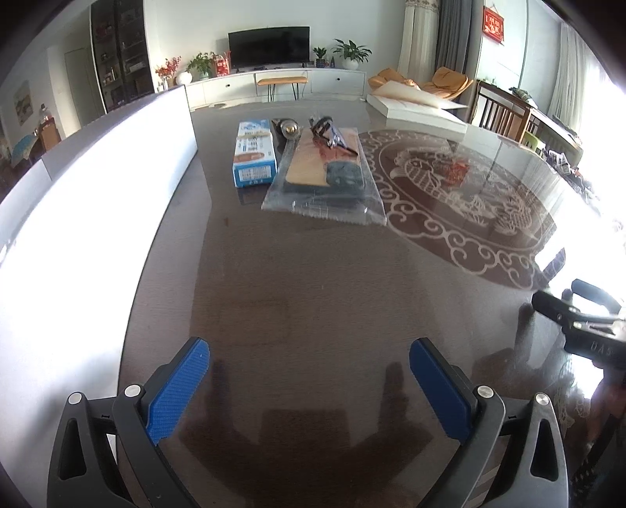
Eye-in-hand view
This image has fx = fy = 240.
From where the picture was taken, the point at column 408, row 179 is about 23.5 centimeters away.
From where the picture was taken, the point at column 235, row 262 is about 16.2 centimeters away.
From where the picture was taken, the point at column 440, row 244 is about 17.6 centimeters away.
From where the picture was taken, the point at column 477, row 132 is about 43.0 centimeters away.
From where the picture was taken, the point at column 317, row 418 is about 10.3 centimeters away.
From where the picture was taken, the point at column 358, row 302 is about 14.4 centimeters away.
